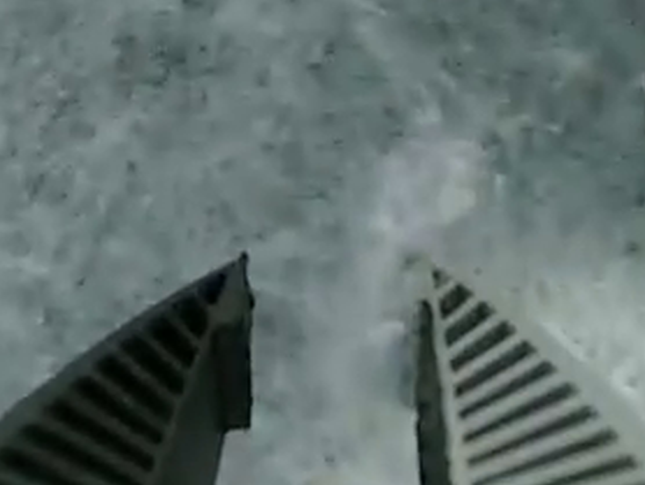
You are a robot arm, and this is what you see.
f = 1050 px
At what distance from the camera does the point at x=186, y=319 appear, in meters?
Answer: 0.126 meters.
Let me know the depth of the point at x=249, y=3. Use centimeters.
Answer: 15.3 centimeters.
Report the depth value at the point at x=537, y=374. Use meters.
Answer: 0.109 meters.
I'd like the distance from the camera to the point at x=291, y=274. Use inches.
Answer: 6.2 inches.
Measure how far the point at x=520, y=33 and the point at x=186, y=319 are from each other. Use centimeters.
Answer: 6.3 centimeters.
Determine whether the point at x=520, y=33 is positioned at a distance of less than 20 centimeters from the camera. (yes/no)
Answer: Yes.
